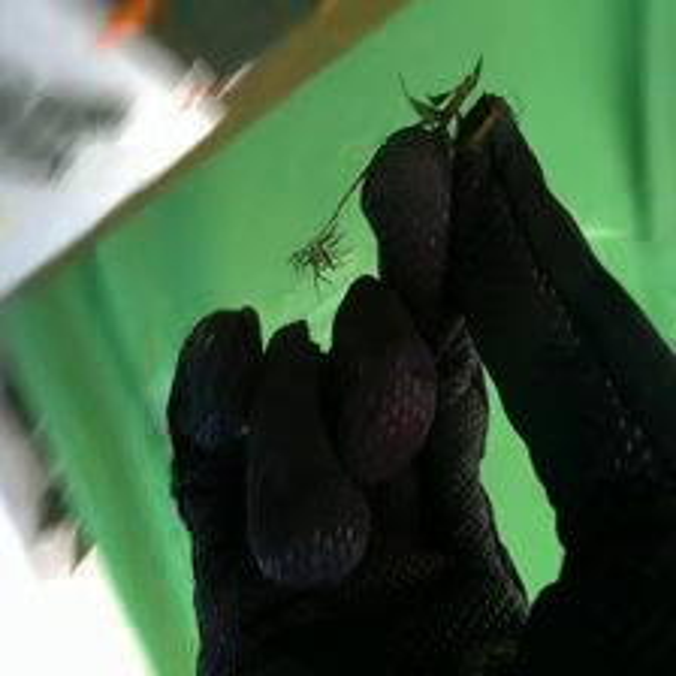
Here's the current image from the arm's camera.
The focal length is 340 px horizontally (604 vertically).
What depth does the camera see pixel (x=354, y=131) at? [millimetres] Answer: around 479 mm
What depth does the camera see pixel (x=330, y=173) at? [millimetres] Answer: around 490 mm
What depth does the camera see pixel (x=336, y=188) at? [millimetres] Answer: around 494 mm
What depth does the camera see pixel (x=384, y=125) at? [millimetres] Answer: around 480 mm
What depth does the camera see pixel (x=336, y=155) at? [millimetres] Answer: around 484 mm
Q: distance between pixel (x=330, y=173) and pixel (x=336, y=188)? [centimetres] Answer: around 1.5 cm
